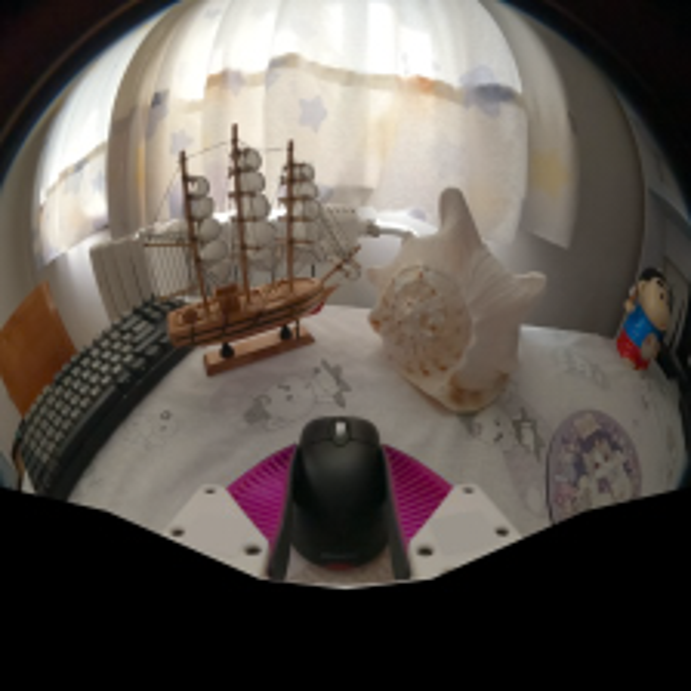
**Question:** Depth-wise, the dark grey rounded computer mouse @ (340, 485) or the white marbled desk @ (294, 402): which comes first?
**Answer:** The dark grey rounded computer mouse.

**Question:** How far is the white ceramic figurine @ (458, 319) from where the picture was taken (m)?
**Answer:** ~0.227 m.

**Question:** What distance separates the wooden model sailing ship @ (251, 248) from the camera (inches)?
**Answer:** ~8.6 in.

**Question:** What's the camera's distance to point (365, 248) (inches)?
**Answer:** ~20.7 in.

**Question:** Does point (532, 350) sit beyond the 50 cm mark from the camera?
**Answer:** No.

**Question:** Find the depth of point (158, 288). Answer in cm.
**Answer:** ~19.1 cm.

